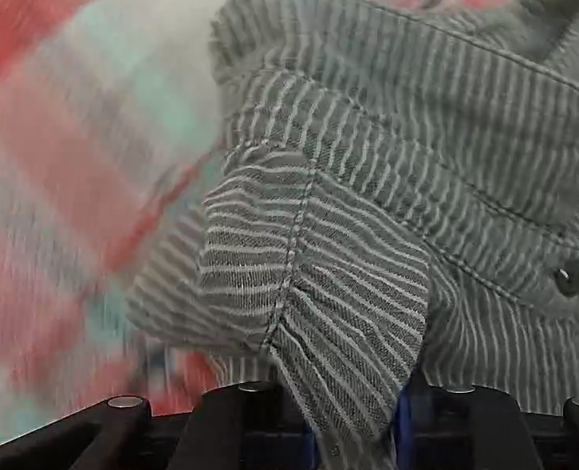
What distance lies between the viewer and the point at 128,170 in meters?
0.218

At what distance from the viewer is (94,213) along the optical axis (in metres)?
0.207

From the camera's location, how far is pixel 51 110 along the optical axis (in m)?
0.202

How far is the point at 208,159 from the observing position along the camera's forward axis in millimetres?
238

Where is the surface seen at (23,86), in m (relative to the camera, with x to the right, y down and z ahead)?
(-0.098, -0.053, 0.197)

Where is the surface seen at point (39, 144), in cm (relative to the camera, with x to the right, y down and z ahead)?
(-9.0, -3.2, 19.9)

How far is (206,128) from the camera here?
0.241 metres

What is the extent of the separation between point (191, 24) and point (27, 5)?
7.2 centimetres

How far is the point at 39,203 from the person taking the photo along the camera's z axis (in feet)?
0.643

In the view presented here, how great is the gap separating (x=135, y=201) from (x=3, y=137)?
0.055 metres

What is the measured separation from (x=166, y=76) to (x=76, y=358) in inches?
4.54

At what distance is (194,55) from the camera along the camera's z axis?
0.792 ft

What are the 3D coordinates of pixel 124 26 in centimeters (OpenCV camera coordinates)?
(-6.8, -8.3, 22.4)

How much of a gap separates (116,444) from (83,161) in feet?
0.484

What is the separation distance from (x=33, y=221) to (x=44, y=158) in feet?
0.074

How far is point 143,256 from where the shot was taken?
21.6 cm

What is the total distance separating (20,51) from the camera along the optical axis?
0.197 meters
